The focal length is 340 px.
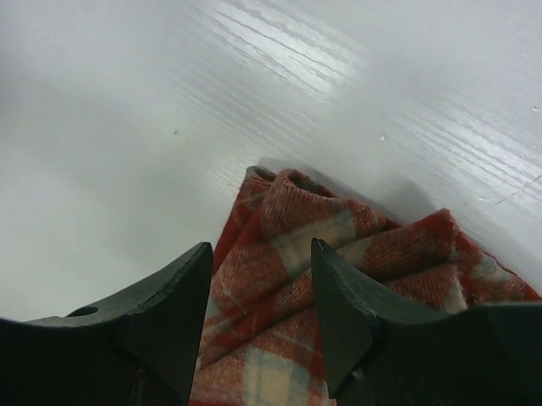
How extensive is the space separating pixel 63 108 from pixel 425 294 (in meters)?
0.23

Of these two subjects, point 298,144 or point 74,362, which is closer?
point 74,362

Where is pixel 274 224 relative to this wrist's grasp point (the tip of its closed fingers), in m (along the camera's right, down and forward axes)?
(0.006, -0.009, 0.022)

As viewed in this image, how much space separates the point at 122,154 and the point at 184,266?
0.428 feet

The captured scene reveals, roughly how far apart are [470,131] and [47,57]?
24.3 cm

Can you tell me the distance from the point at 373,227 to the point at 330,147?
48mm

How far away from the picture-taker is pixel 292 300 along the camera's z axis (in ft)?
0.56

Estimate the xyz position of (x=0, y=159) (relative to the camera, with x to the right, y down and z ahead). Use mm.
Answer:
(-192, -33, 234)

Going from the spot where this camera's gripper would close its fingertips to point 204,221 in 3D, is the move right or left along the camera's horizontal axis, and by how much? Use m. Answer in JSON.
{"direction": "left", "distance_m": 0.038}

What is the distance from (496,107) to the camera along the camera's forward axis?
0.516ft

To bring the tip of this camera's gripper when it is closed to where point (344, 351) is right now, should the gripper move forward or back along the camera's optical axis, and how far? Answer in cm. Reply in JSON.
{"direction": "back", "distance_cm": 7.0}

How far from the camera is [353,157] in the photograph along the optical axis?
0.18 m

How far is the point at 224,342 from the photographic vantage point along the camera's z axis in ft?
0.62

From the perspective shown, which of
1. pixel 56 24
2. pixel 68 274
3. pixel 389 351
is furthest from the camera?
pixel 68 274

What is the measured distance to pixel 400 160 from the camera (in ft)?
0.57

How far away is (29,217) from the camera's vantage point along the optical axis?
24.4 centimetres

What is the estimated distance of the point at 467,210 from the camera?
0.572ft

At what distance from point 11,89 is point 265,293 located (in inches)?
8.22

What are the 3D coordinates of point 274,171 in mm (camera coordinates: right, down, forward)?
(1, -19, 191)

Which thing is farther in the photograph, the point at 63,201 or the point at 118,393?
the point at 63,201

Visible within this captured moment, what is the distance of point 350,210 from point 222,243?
8.0cm

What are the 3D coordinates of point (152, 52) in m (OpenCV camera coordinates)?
(-0.068, -0.086, 0.186)

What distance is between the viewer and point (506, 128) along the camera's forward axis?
0.16 m

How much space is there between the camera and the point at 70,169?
0.731 feet

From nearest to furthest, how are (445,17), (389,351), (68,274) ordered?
(389,351) → (445,17) → (68,274)

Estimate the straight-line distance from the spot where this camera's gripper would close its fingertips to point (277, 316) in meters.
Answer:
0.05
